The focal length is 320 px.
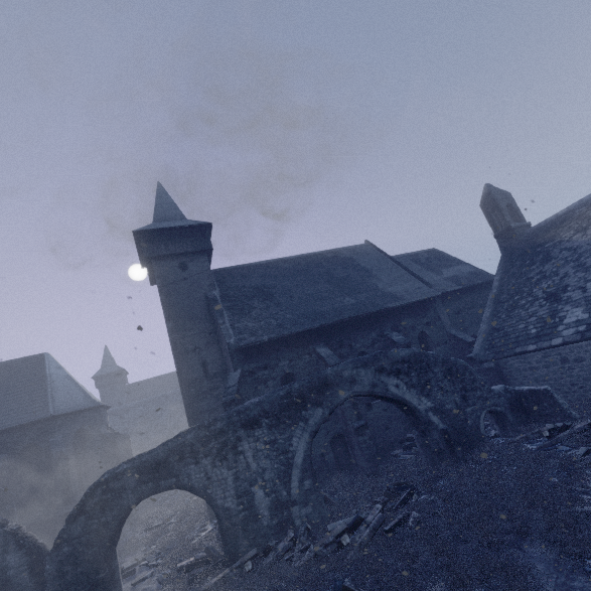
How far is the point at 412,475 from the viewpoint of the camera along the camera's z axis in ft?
37.6

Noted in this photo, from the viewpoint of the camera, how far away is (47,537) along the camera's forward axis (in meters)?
16.8

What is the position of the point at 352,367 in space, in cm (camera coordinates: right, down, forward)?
(216, 274, 1198)

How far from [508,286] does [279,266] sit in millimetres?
13904

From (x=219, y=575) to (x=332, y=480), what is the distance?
20.6 feet

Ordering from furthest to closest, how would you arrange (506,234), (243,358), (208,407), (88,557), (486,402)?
(506,234), (208,407), (243,358), (486,402), (88,557)

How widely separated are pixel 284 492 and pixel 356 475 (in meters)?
5.88

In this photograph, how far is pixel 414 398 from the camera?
39.7ft

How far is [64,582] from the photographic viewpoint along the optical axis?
27.3 feet

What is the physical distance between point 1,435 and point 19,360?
5.56 metres

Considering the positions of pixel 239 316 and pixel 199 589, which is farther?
pixel 239 316

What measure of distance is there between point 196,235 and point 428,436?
16061mm

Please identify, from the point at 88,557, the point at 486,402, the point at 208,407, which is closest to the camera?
the point at 88,557

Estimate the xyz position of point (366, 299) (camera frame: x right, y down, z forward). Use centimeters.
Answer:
(425, 28, 1905)

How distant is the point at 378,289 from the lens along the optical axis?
2007 centimetres

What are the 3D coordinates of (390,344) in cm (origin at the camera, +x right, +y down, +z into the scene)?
(520, 275, 1755)

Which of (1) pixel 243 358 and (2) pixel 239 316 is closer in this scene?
(1) pixel 243 358

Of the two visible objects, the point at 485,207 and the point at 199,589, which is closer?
the point at 199,589

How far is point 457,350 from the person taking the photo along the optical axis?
18.8m

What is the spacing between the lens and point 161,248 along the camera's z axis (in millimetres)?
18522

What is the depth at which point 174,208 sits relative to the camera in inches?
831

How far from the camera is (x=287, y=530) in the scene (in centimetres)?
976

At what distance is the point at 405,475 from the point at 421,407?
8.52 feet
